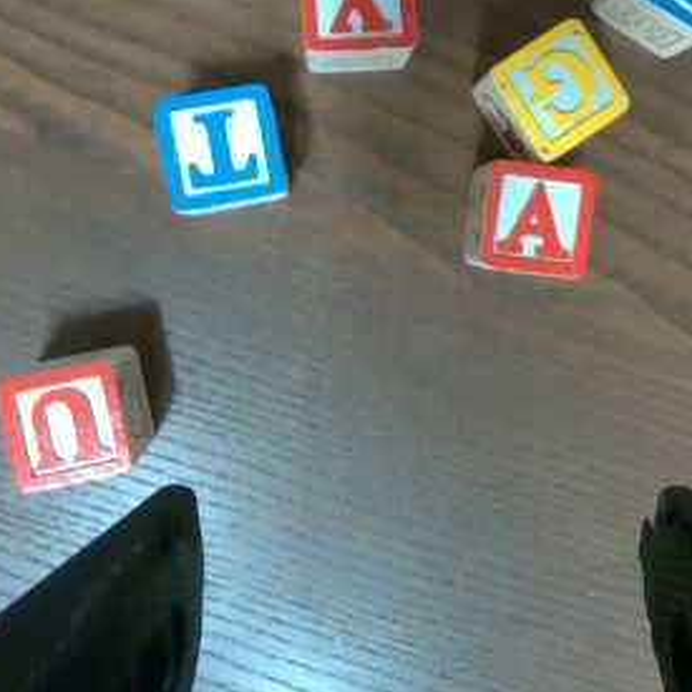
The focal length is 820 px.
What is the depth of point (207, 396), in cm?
24.5
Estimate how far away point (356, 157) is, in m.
0.249
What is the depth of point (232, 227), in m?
0.245
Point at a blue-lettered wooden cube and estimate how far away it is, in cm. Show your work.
Pixel: (215, 127)
Edge pixels: (209, 90), (231, 206)
Size in pixels = √((231 - 209)² + (206 - 90)²) = 118 px
Real size ≈ 3.1 cm
Distance = focal length × real size / size in pixels = 820 × 3.1 / 118 = 21.5 cm
